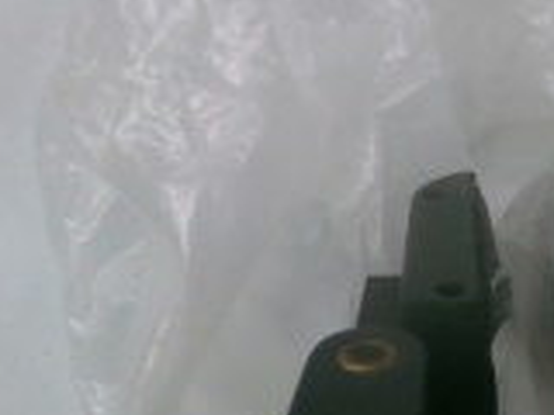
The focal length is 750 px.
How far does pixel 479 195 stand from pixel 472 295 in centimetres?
2.4

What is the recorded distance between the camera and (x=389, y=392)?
0.065 m

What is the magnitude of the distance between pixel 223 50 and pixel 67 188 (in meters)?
0.031

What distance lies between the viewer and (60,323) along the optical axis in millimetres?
127

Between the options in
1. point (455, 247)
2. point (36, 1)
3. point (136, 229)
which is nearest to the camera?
point (455, 247)

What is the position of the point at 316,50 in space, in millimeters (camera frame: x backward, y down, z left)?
(-123, -26, -7)

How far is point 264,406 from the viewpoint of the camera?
108 mm

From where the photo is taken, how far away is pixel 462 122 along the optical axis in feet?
0.370

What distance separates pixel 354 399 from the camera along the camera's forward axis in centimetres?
6.5

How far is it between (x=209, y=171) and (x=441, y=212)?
40mm

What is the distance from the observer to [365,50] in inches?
4.80

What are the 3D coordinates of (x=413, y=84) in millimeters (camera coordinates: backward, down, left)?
(-118, -20, -22)

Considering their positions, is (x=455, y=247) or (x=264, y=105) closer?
(x=455, y=247)

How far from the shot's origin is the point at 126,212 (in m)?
0.116

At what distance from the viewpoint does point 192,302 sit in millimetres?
113

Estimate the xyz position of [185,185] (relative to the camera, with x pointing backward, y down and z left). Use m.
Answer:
(-0.116, -0.003, 0.013)

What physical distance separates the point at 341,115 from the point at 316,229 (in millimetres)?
19

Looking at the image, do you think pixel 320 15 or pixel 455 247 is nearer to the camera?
pixel 455 247

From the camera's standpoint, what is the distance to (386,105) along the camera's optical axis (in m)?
0.117

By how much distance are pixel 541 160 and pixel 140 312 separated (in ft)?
0.199

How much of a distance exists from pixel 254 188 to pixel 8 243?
44mm

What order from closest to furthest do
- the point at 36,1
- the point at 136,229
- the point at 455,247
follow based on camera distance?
1. the point at 455,247
2. the point at 136,229
3. the point at 36,1
